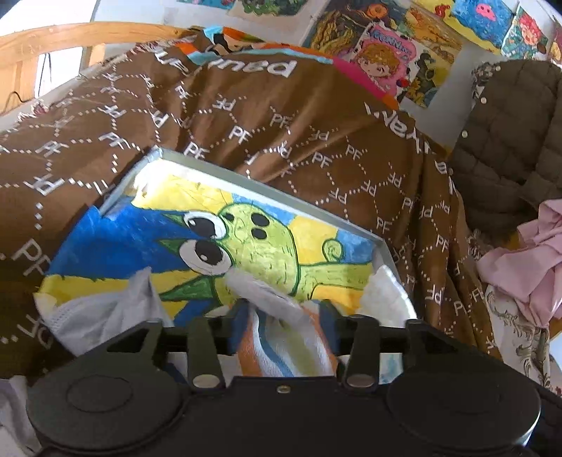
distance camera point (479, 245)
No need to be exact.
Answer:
0.52 m
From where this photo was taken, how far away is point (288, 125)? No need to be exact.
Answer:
0.40 m
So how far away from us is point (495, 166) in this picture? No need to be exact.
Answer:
0.54 m
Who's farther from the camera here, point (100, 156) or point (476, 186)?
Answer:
point (476, 186)
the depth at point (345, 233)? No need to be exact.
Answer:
0.38 m
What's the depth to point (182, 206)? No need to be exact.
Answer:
0.29 m
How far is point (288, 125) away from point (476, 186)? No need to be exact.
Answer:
0.55 m
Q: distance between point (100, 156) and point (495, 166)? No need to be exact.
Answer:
0.86 m
